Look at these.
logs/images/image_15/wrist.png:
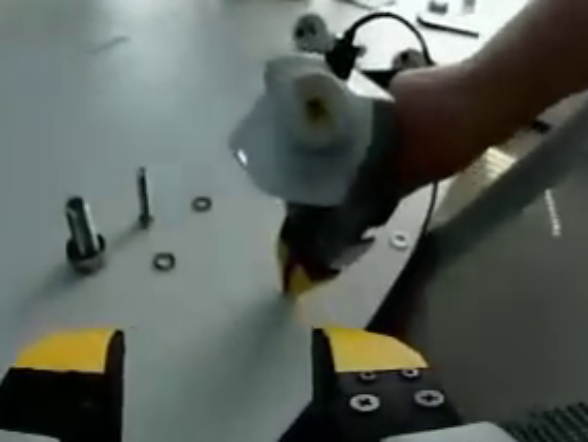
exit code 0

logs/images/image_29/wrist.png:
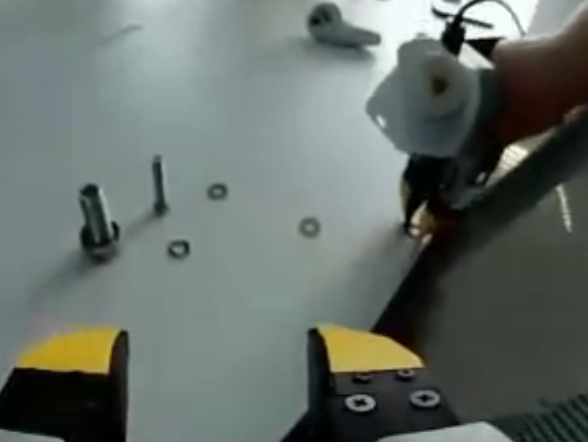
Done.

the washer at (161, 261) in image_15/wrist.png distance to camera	14.1 inches
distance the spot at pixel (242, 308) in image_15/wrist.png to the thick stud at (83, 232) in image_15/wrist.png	5.4 inches
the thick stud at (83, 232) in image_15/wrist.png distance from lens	12.3 inches
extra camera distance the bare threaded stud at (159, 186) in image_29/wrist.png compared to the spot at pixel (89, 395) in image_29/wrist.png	11.4 inches
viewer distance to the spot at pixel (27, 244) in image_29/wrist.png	13.1 inches
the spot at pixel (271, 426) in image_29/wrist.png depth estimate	10.7 inches
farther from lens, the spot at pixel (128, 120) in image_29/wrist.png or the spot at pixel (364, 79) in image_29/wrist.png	The spot at pixel (364, 79) in image_29/wrist.png
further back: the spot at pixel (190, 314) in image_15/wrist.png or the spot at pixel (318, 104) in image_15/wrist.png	The spot at pixel (190, 314) in image_15/wrist.png
